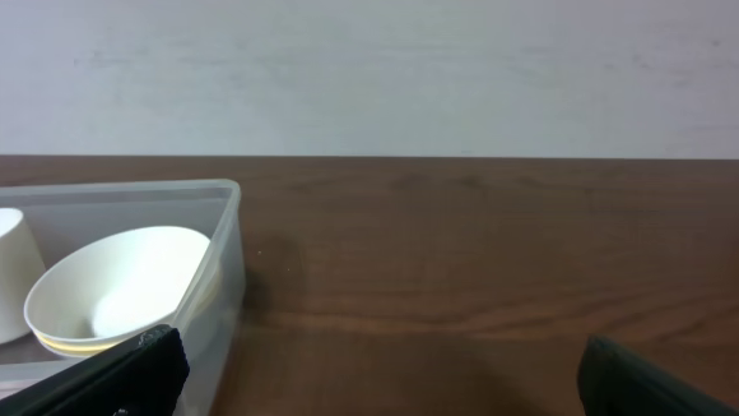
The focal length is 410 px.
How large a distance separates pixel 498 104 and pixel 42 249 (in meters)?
0.532

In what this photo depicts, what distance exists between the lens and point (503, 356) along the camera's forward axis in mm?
302

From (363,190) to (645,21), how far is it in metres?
0.409

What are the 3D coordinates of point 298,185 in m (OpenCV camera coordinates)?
(-0.093, -0.029, 0.548)

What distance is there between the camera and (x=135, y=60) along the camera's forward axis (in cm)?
56.5

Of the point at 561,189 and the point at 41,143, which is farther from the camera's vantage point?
the point at 41,143

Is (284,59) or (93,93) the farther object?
(93,93)

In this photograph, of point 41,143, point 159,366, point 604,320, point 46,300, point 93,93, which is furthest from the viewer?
point 41,143

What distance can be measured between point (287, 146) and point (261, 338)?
0.354m

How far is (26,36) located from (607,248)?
765mm

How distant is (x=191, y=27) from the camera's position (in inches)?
21.21

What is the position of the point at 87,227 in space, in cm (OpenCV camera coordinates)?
(-22.9, 1.6, 33.7)

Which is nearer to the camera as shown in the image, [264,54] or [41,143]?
[264,54]

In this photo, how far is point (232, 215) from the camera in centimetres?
29.9

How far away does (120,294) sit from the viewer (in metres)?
0.305

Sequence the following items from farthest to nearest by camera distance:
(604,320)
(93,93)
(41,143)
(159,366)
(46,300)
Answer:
(41,143) > (93,93) > (604,320) > (46,300) > (159,366)

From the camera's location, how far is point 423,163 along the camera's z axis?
59.7 cm

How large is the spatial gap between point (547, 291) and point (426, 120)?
0.309m

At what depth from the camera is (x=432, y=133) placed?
0.595 metres

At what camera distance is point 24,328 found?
0.321 metres

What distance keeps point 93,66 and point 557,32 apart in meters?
0.620

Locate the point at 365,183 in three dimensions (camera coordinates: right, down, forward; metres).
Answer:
(-0.005, -0.033, 0.549)

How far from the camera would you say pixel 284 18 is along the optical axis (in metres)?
0.525
